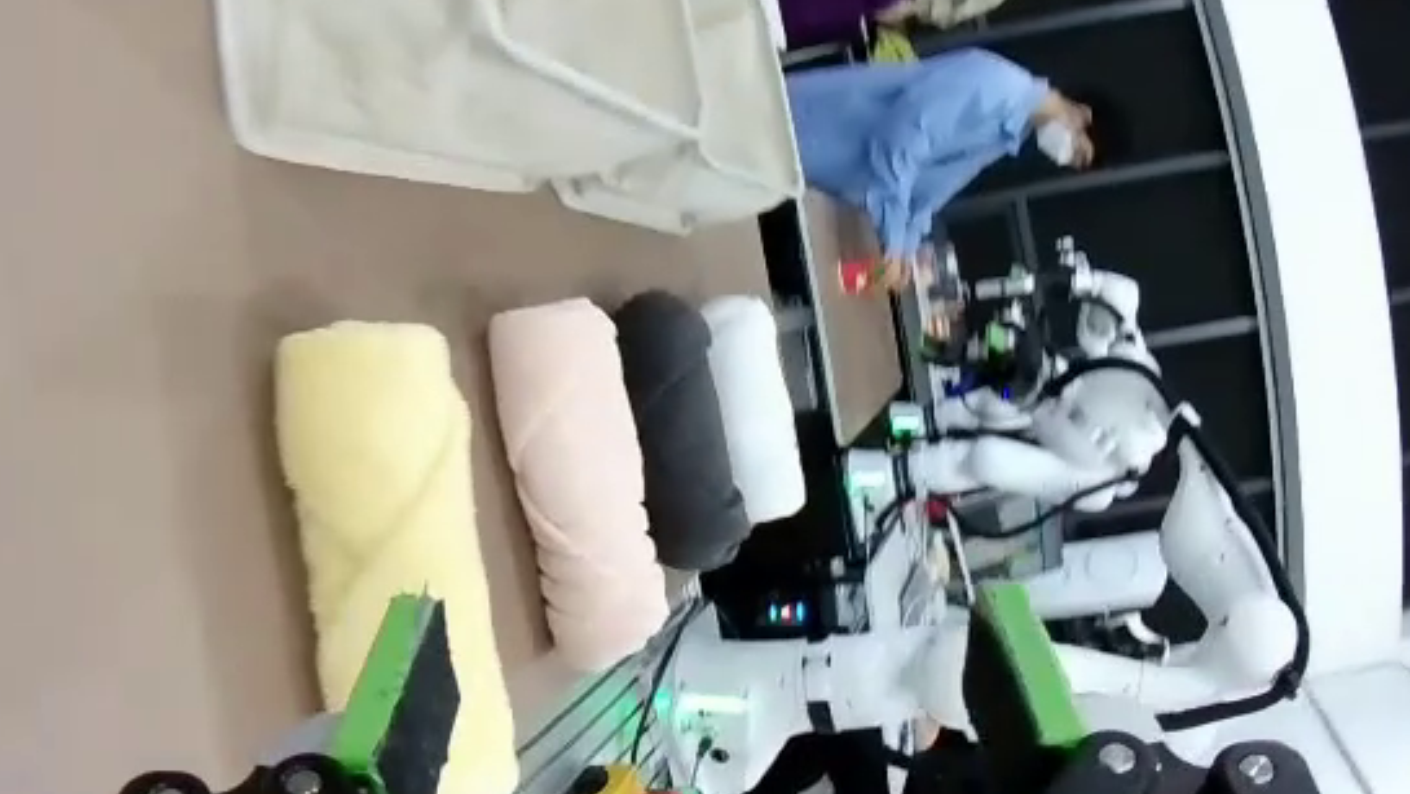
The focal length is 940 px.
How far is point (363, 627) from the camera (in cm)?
35.2
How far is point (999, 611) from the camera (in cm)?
13.1
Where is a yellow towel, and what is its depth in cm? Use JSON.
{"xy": [373, 412], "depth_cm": 35.1}
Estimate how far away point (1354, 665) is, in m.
3.460
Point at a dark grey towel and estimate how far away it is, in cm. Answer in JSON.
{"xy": [694, 505], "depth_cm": 68.4}
